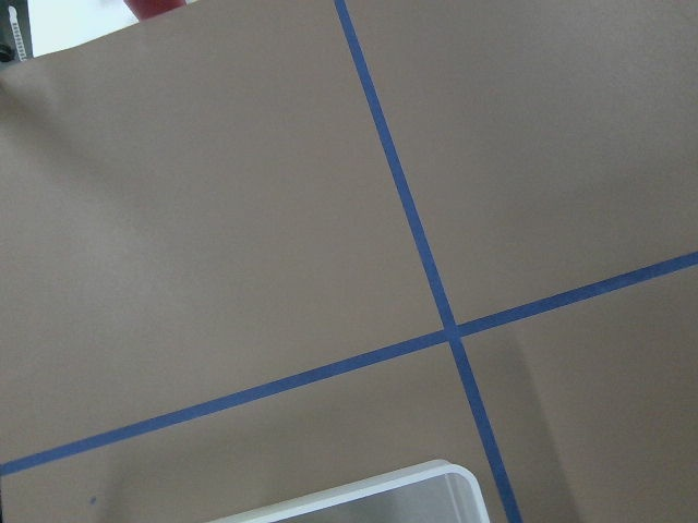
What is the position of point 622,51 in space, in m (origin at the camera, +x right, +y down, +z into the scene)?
(0.235, -0.184, 0.435)

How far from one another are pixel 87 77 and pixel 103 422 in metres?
0.34

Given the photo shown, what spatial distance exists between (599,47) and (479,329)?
0.884ft

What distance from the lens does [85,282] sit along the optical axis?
455 millimetres

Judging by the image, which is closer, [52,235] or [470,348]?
[470,348]

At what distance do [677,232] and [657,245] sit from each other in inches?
0.76

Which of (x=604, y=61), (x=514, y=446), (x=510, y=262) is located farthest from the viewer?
(x=604, y=61)

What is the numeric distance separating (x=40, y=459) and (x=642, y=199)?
0.54 meters

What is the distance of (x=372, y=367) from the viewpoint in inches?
15.83

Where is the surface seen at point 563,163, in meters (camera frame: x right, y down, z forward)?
(0.177, -0.083, 0.420)

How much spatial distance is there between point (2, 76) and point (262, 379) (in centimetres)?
42.5

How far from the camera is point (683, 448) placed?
0.36 meters

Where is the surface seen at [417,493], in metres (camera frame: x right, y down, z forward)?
(0.050, 0.169, 0.374)

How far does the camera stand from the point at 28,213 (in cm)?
48.0

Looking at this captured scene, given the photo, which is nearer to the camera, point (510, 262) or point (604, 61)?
point (510, 262)

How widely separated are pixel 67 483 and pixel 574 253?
45.1cm

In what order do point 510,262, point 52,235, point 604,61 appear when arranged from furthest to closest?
point 52,235 > point 604,61 > point 510,262

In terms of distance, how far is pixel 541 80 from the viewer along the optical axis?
0.44m

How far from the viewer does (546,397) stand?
14.93 inches

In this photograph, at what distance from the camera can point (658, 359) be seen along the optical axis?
37.5 centimetres

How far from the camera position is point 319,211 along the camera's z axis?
44.0 centimetres

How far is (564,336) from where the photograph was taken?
388mm

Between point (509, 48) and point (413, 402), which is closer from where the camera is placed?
point (413, 402)
